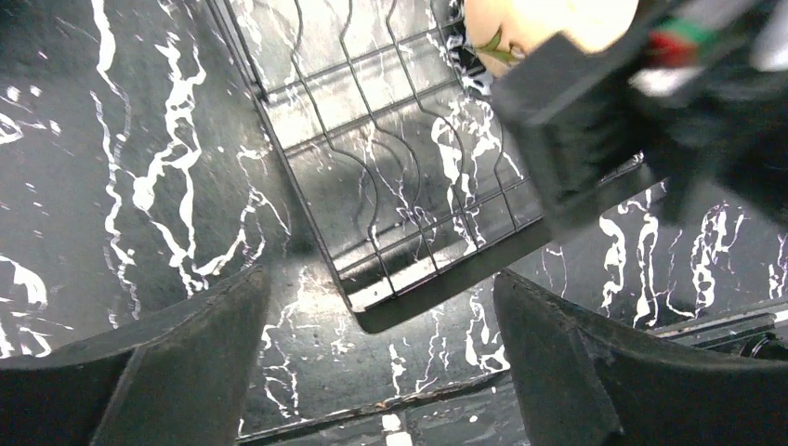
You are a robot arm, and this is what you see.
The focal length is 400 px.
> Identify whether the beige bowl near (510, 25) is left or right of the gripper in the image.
right
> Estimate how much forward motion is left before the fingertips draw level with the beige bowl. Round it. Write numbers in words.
eighteen centimetres
